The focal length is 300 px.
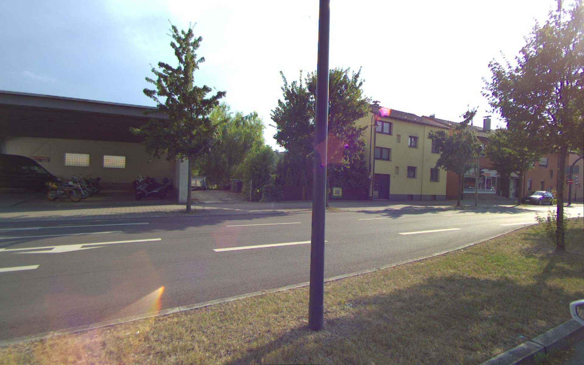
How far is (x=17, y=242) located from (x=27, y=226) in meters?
2.86

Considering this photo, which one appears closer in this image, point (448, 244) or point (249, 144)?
point (448, 244)

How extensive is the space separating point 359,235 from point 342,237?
525mm

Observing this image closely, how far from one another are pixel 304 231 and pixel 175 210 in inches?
282

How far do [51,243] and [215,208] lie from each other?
8.38 m

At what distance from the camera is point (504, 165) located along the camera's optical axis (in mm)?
29225

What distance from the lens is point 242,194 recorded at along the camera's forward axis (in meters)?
23.2

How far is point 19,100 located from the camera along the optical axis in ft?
45.0

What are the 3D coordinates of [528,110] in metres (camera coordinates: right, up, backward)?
(5.58, 1.71, -7.15)

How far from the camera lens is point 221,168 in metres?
29.0

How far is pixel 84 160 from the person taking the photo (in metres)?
31.2

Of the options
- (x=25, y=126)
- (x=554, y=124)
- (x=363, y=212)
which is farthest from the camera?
(x=25, y=126)

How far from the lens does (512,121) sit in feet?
22.5

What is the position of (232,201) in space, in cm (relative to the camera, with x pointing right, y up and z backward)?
(-382, -101, -1846)

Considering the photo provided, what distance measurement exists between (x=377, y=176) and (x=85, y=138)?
97.1 feet

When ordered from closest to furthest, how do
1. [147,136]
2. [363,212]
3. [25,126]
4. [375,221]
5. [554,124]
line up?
1. [554,124]
2. [375,221]
3. [147,136]
4. [363,212]
5. [25,126]

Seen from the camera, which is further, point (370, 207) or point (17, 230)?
point (370, 207)

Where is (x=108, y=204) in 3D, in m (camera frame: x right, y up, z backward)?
(-9.24, -0.96, -14.90)

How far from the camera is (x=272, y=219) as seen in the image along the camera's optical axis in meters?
11.9

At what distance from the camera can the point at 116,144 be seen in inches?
1269

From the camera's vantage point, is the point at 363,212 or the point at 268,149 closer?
the point at 363,212

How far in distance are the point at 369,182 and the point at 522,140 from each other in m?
18.6

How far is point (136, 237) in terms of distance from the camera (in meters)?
7.50
